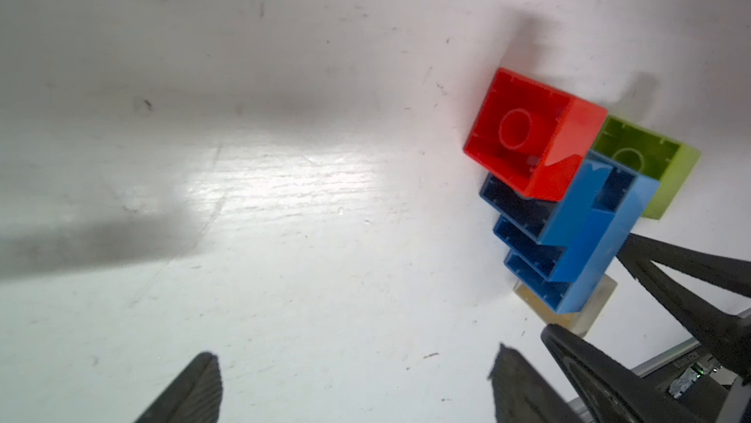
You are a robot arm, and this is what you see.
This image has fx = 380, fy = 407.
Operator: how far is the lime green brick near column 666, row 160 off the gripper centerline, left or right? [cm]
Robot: right by 12.2 cm
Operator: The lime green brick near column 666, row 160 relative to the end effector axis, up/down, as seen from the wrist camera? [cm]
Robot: up by 1.8 cm
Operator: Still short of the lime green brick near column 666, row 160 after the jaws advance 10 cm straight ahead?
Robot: no
